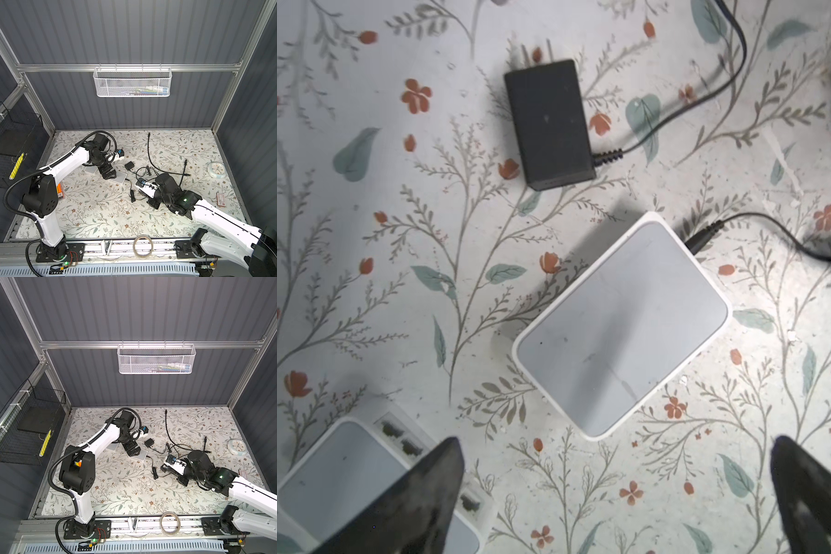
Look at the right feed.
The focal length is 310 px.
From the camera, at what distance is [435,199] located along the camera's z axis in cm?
19.1

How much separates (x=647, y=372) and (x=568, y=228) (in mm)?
86

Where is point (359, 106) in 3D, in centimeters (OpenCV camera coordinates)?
(-10.2, -8.7, 19.4)

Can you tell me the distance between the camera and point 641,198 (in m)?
0.17

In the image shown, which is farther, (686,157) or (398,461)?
(398,461)

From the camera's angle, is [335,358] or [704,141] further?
[335,358]

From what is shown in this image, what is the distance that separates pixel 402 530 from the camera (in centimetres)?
7.7

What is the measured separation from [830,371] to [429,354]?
0.787ft

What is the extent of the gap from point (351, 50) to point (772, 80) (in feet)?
0.75

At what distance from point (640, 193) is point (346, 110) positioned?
0.542 feet

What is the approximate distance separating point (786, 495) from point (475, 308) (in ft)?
0.54

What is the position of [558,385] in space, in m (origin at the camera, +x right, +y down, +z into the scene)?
(0.004, 0.054, 0.167)

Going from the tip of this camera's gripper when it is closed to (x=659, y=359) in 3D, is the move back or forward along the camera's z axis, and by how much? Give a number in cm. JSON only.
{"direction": "forward", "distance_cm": 6.3}

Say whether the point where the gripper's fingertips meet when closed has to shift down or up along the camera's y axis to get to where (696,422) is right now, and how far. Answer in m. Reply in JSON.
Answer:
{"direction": "down", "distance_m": 0.032}

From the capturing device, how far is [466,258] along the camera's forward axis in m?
0.19

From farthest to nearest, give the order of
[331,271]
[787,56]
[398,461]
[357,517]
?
1. [331,271]
2. [398,461]
3. [787,56]
4. [357,517]

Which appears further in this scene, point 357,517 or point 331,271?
point 331,271

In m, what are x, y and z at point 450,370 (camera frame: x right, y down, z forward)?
(-0.059, 0.052, 0.201)

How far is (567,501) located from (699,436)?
9.1 centimetres

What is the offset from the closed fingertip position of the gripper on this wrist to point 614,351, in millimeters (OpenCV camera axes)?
(14, -15, 67)

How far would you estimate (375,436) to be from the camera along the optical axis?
18.8cm

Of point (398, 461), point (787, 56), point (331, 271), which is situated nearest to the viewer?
point (787, 56)

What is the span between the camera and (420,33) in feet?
0.60

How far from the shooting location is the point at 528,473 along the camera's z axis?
19.9cm

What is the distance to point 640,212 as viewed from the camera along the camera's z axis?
0.17 meters

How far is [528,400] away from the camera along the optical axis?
0.637ft

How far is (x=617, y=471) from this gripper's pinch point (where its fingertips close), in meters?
0.12
